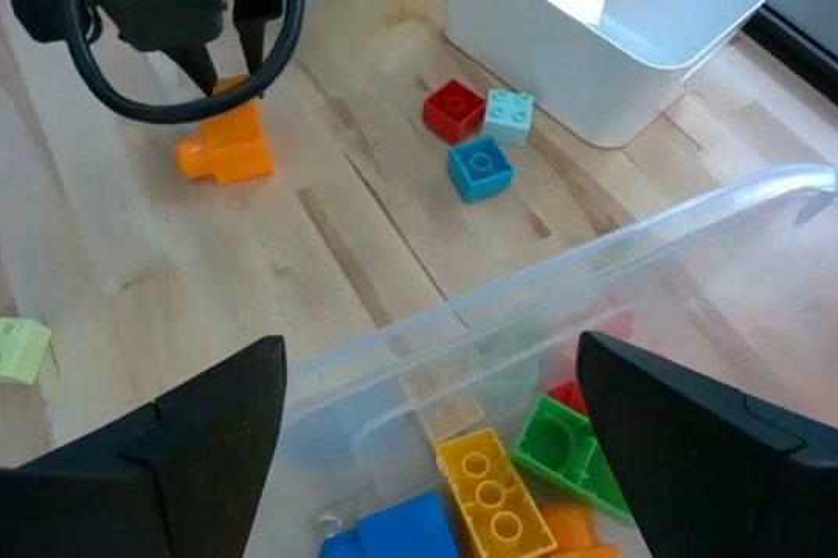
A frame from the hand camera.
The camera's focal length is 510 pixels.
<question>my fingertips and the orange brick at pixel (224, 154), less than 0.15 m apart? Answer yes or no.</question>
<answer>No</answer>
<question>What's the left-right and up-down distance between where the gripper is pointing and the blue brick at pixel (480, 168)?</question>
<answer>Right 0.042 m / up 0.007 m</answer>
<question>From the tips of the fingers, how far forward along the approach axis is the green brick at pixel (3, 347)?</question>
<answer>0.137 m</answer>
<question>In which direction and by how much should the end effector translate sideways to align with the green brick at pixel (3, 347)?</question>
<answer>Left 0.217 m</answer>
<question>How far should the end effector advance along its axis to be level with the blue brick at pixel (480, 168)?</question>
<answer>0.232 m</answer>
